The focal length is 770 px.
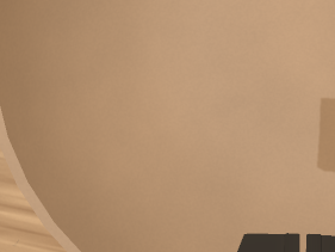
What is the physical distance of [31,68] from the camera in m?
0.205

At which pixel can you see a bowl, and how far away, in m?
(300, 43), 0.218 m

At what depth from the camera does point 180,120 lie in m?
0.231

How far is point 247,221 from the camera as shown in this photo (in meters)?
0.228

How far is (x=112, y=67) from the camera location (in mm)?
221
